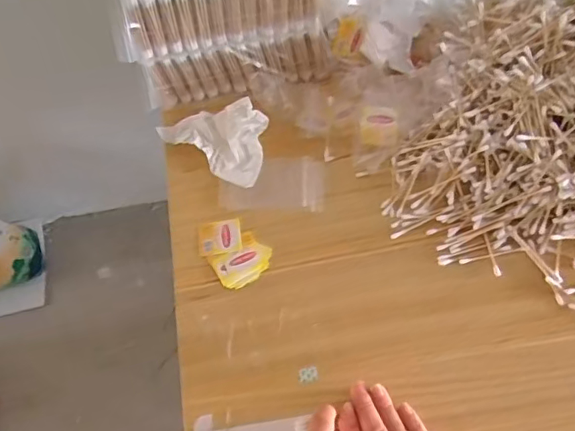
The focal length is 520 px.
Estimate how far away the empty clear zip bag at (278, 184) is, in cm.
59.9
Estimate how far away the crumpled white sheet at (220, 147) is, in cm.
60.7
